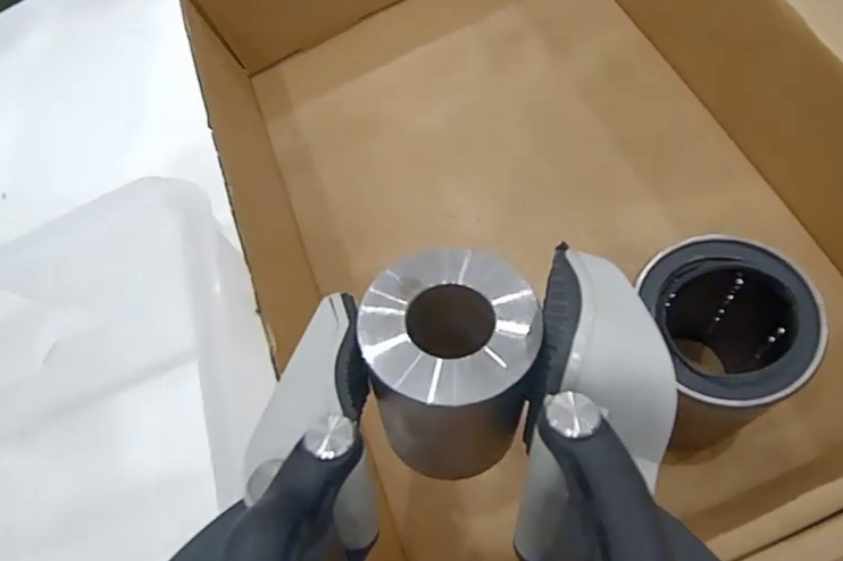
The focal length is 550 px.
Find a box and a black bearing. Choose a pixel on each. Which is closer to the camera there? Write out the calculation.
Box: pixel (499, 116), depth ≈ 27.0 cm
Black bearing: pixel (737, 405), depth ≈ 13.5 cm
Compare the depths: 13.5 < 27.0
Closer: black bearing
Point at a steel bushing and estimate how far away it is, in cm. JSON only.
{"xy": [443, 401], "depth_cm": 10.1}
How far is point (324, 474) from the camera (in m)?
0.082
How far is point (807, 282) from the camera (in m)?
0.142
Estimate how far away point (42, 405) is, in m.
0.251
